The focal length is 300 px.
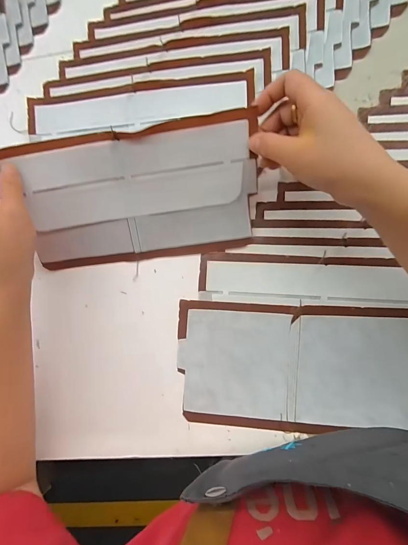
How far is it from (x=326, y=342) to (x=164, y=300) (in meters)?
0.168

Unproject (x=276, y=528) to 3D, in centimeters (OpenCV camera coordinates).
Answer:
(4.3, 15.2, 17.0)

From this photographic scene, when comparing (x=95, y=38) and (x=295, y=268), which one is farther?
(x=95, y=38)

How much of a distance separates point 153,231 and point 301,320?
175 mm

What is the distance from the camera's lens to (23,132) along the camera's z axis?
0.341m

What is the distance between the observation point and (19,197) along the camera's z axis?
26.0cm

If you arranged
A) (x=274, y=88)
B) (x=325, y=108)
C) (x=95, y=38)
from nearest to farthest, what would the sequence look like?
(x=325, y=108) → (x=274, y=88) → (x=95, y=38)

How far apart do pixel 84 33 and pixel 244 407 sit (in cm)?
43.6

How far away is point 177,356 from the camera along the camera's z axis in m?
0.310

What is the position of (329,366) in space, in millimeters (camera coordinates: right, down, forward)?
(122, 93, 294)

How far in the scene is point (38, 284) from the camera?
0.328 m

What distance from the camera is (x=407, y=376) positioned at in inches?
11.49

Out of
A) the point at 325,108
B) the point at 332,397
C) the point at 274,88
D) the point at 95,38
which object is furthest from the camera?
the point at 95,38

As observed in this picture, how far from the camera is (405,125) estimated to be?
31.0 cm

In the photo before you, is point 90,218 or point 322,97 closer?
point 322,97

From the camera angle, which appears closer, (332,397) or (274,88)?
(274,88)

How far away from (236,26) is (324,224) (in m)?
0.221

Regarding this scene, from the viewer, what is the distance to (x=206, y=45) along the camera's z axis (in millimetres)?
324

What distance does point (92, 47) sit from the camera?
341 millimetres

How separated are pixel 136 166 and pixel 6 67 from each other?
0.222 meters

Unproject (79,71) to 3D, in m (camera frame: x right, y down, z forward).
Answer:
(-0.139, -0.220, 0.341)

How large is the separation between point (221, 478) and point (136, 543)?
0.240 ft

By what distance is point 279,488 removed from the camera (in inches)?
7.53
